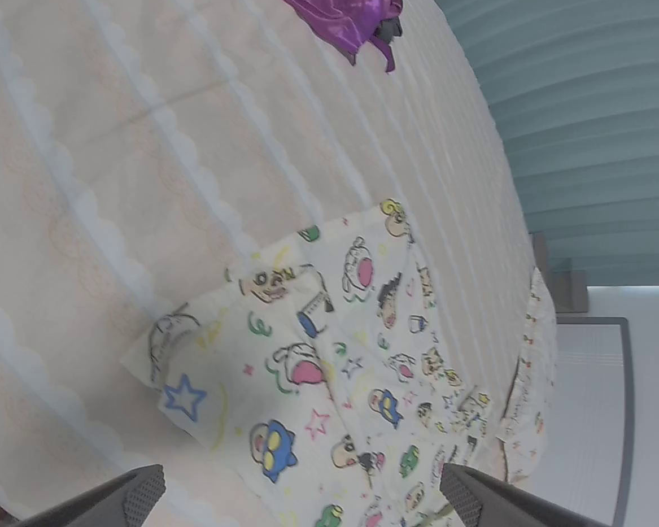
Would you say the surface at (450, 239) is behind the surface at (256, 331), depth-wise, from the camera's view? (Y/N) Y.
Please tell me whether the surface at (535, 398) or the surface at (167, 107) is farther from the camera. It would be the surface at (535, 398).
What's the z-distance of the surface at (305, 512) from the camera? 189 mm or so.
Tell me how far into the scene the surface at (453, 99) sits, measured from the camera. The depth is 657 mm.
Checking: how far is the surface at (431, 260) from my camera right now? Depth: 412 mm.
